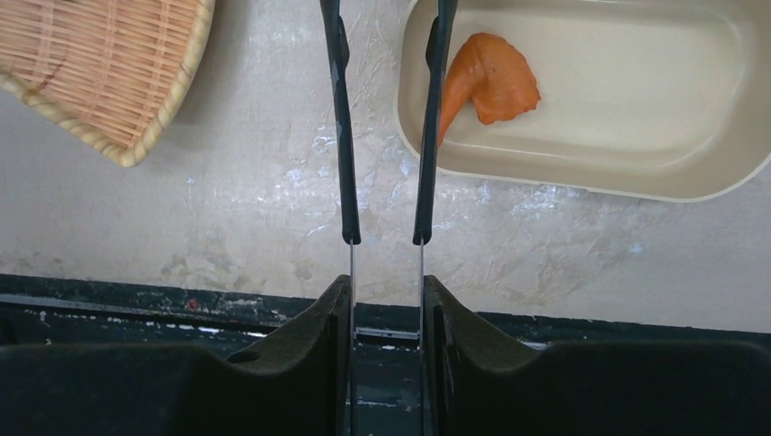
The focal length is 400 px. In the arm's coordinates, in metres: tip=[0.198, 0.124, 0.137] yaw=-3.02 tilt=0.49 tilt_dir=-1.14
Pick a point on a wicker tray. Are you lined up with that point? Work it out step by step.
Wicker tray: at (100, 56)
Spot straight below the gripper: (420, 197)
Gap right in the picture ≈ -0.202 m
Gap up in the picture ≈ 0.089 m
Picture right, in the arm's axes = (cos(yaw), sin(yaw)) = (cos(-3.02), sin(-3.02)) = (-0.993, -0.121)
Picture up, in the arm's axes = (-sin(yaw), cos(yaw)) = (0.121, -0.993)
Move = gap right · picture right + gap up · picture up = -0.202 · (-0.993, -0.121) + 0.089 · (0.121, -0.993) = (0.211, -0.064) m
Target = tip + move = (0.198, 0.124) + (0.211, -0.064) = (0.409, 0.060) m
Distance to move = √(0.211² + (-0.064)²) = 0.220 m
Lined up (within 0.02 m)? 0.220 ≥ 0.02, so no
